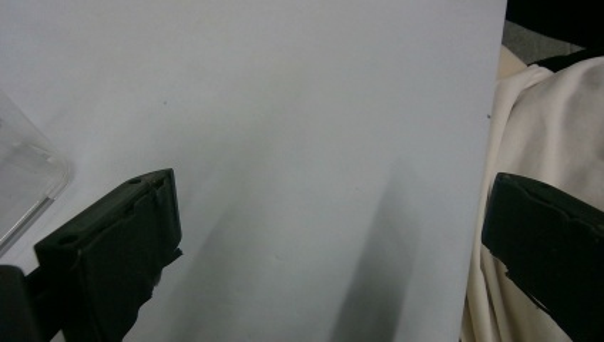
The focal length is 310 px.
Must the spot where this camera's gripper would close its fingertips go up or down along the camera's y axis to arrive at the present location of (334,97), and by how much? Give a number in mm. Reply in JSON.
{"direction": "up", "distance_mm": 43}

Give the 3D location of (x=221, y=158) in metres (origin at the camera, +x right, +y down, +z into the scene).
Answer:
(-0.032, -0.005, 0.127)

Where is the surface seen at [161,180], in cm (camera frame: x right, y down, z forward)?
(-3.6, 0.3, 8.0)

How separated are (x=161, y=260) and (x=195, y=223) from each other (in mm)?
36

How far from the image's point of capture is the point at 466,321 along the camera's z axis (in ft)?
0.545

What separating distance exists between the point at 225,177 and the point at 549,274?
0.104 meters

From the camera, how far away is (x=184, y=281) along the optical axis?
0.104 m

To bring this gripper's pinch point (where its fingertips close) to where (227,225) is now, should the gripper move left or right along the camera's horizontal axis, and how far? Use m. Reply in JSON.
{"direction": "left", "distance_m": 0.038}

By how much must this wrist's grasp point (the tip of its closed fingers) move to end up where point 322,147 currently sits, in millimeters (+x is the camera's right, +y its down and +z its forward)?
(-1, -17, 28)

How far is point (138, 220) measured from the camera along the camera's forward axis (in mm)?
68

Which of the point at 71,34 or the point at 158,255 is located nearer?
the point at 158,255

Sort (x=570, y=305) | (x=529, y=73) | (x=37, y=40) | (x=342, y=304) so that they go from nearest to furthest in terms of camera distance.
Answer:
(x=570, y=305) < (x=342, y=304) < (x=37, y=40) < (x=529, y=73)

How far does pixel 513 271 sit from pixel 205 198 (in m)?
0.100

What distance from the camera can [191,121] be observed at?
0.131 meters

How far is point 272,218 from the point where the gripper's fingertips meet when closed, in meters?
0.026

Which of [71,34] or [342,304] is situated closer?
[342,304]

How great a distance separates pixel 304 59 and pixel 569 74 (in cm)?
21.3

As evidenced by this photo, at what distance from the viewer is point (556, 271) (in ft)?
0.226

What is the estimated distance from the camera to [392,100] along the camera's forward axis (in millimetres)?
163

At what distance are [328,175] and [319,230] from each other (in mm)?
25

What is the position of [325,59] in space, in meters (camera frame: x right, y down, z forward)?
(0.013, -0.060, 0.166)

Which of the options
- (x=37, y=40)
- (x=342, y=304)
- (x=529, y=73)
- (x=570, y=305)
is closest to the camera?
(x=570, y=305)

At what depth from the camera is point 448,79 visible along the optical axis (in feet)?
0.591

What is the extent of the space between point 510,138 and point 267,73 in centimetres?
16.4

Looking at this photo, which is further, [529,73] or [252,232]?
[529,73]

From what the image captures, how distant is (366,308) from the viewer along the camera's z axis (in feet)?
0.369

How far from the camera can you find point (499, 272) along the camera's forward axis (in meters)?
0.167
